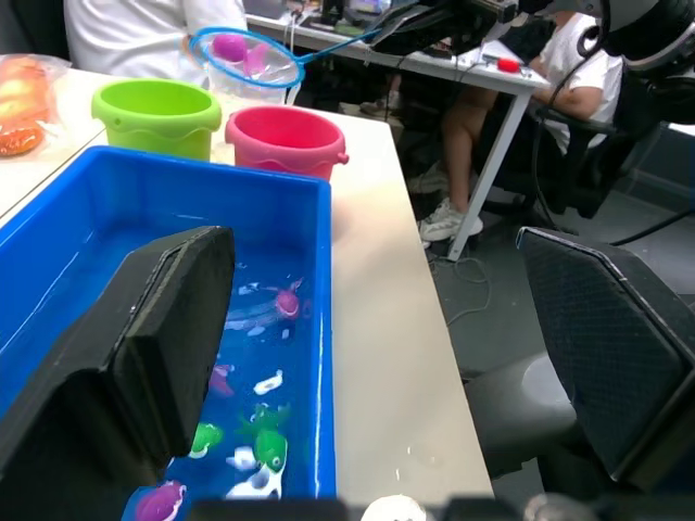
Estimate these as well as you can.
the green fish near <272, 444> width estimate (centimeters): 1.7
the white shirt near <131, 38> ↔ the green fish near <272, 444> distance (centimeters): 93.9
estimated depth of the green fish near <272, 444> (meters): 0.237
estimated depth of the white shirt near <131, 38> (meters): 0.877
